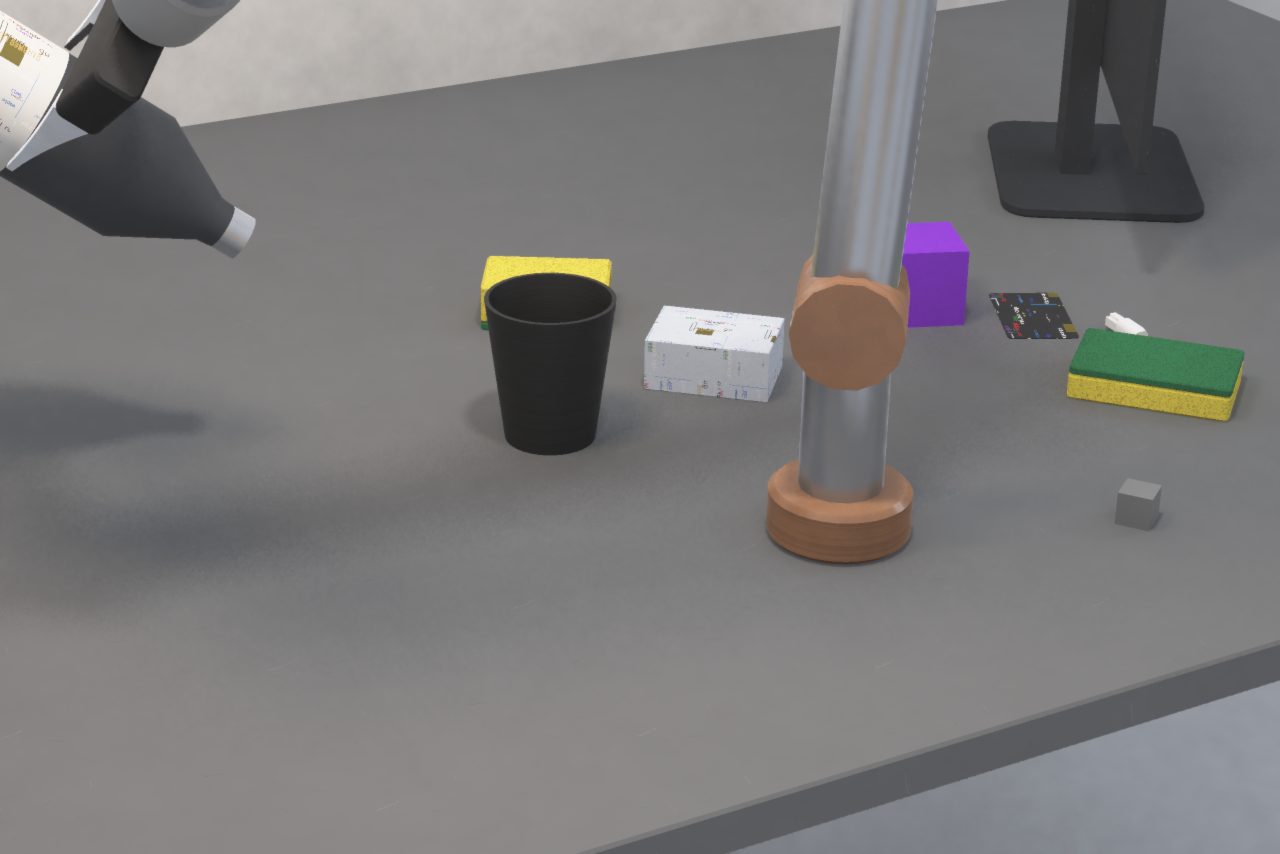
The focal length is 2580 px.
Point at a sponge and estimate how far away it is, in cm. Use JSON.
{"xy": [1156, 374], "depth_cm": 181.5}
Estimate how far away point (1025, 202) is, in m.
2.157
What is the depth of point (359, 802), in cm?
136.9
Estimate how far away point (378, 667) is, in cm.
149.2
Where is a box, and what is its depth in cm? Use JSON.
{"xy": [714, 353], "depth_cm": 181.3}
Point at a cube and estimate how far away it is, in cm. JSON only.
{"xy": [1138, 504], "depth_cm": 165.3}
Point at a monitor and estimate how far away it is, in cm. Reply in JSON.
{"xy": [1101, 160], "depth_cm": 225.2}
